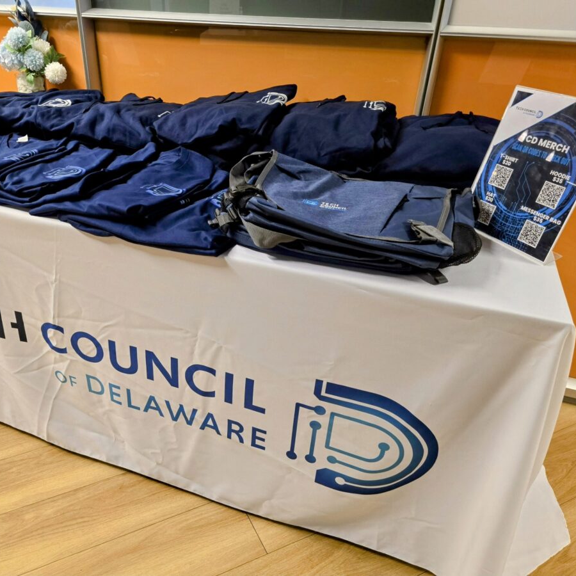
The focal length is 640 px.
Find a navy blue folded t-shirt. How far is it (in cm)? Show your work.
Position in the image: (146, 191)
Edge pixels: (32, 214), (216, 169)
Size in the image = √((216 − 32)² + (214 − 169)²) = 189 px
Physical size ≈ 41.2 cm
Depth = focal length × physical size / size in the image = 640 × 41.2 / 189 = 139.5 cm
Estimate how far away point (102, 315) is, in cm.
147.4
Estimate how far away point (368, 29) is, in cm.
184.7
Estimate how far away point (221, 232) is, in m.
1.290
